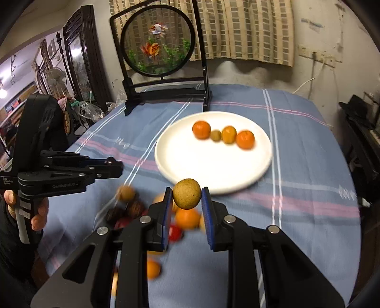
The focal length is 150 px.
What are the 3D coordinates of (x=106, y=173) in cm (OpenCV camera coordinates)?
(-10.7, 2.5, 16.9)

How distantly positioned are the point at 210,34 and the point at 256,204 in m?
1.005

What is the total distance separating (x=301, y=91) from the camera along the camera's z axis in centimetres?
76.8

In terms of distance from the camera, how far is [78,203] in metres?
0.271

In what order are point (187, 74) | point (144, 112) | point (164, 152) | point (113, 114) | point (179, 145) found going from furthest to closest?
point (187, 74), point (113, 114), point (144, 112), point (179, 145), point (164, 152)

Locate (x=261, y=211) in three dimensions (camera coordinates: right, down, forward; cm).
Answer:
(12.1, 9.4, 20.7)

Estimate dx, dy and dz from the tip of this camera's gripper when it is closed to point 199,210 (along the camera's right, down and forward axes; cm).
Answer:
(1.9, 5.8, 10.5)

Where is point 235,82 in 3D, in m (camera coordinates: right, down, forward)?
(0.364, -0.563, 0.996)

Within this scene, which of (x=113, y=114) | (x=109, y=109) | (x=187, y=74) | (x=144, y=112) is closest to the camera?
(x=144, y=112)

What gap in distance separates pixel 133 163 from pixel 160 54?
15.63 inches

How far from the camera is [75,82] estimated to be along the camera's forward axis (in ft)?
4.254

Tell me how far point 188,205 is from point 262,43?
3.163 feet

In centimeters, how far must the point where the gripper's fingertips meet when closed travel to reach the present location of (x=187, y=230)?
12.0

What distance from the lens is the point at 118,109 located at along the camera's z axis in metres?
0.621

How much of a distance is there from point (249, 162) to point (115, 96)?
175.2cm

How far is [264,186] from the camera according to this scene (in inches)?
9.53

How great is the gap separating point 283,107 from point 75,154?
572 millimetres

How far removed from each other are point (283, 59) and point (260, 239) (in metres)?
1.034

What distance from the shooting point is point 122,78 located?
4.325ft

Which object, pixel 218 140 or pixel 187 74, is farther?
pixel 187 74

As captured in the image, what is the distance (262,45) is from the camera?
60.6 cm

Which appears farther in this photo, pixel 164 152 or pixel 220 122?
pixel 220 122

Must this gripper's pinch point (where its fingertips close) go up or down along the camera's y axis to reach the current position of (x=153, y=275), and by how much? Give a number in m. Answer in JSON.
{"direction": "down", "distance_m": 0.130}

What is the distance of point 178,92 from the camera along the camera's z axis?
527 millimetres

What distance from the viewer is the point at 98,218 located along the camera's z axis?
9.30 inches

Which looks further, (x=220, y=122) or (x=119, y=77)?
(x=119, y=77)

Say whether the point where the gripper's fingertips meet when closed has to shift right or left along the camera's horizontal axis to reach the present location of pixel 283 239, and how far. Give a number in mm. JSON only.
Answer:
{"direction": "right", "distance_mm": 46}
